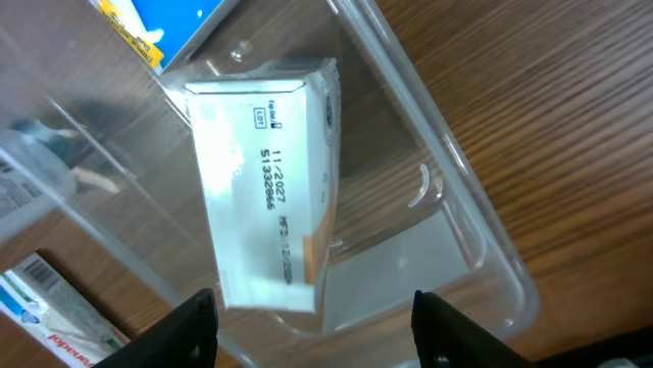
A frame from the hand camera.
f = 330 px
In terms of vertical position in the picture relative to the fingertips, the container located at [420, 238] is further up.
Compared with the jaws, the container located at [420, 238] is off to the right.
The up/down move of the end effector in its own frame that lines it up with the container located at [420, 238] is 4.7 centimetres down.
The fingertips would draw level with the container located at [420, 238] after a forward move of 10.3 centimetres.
